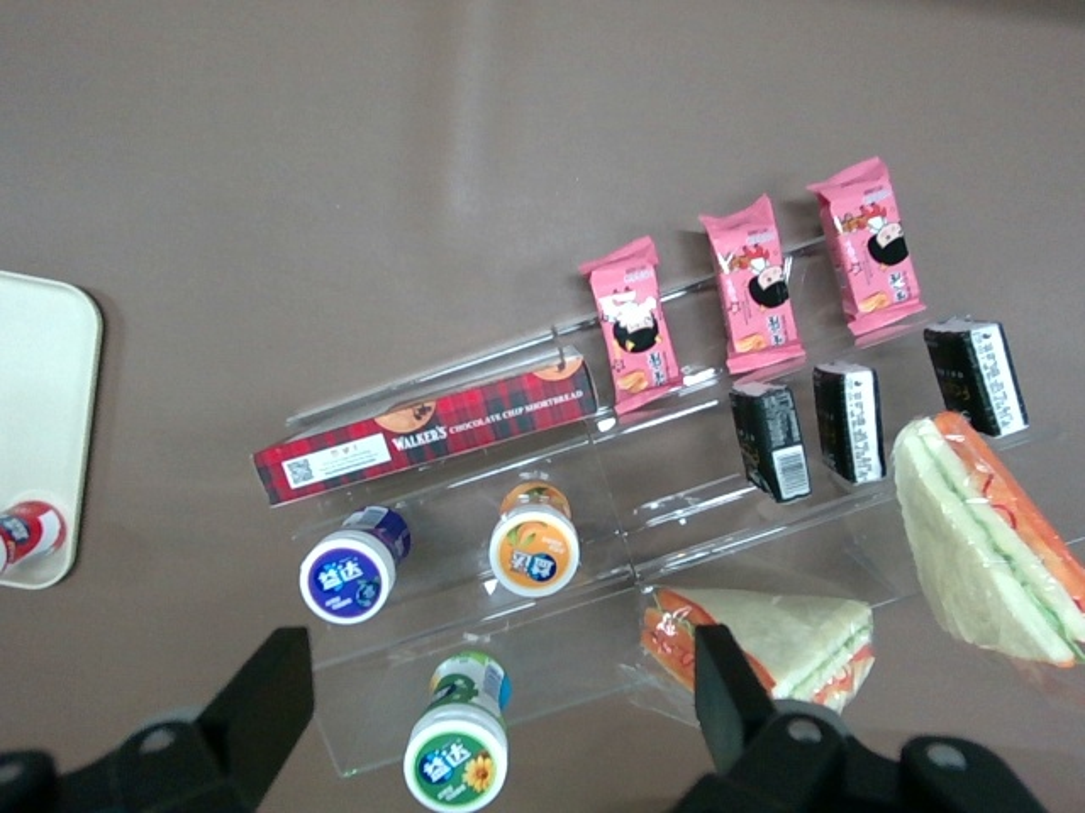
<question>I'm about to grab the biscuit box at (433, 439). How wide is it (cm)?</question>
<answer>approximately 4.2 cm</answer>
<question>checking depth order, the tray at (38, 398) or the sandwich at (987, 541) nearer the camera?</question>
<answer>the sandwich</answer>
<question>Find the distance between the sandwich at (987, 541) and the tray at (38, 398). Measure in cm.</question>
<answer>approximately 70.3 cm</answer>
